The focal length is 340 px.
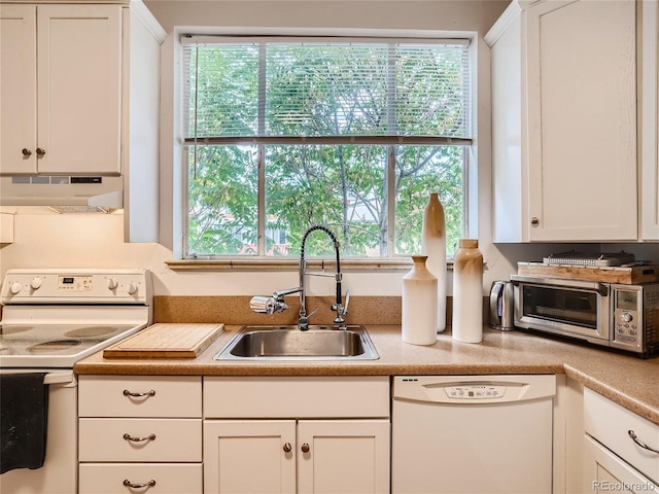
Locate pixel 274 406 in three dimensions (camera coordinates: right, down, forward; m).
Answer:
(-0.20, 0.58, 1.22)

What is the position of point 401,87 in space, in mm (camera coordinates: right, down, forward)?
(410, -911, 1919)

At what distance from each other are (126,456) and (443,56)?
2431 mm

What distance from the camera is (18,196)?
1452 millimetres

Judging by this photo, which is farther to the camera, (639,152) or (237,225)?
(237,225)

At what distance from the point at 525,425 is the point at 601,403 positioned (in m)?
0.27

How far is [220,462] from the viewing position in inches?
47.5

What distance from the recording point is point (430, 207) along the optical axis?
1.62m

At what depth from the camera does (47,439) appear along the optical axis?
1.19m

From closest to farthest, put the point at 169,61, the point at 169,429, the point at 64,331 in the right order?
the point at 169,429, the point at 64,331, the point at 169,61

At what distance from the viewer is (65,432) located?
3.93ft

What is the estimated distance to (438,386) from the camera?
47.8 inches

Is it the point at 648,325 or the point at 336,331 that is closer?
the point at 648,325

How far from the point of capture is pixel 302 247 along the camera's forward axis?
1685mm

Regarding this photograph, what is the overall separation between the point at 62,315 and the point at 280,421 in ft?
4.19

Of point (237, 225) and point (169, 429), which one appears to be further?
point (237, 225)

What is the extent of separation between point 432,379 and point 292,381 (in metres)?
0.51

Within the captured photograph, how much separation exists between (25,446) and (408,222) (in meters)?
1.88

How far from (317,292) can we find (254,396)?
705 mm

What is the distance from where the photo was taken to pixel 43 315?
167 centimetres

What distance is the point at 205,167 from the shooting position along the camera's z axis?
193 centimetres

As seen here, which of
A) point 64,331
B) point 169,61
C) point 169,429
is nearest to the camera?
point 169,429

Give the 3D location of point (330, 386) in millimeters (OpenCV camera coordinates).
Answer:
(2, 509, 1223)
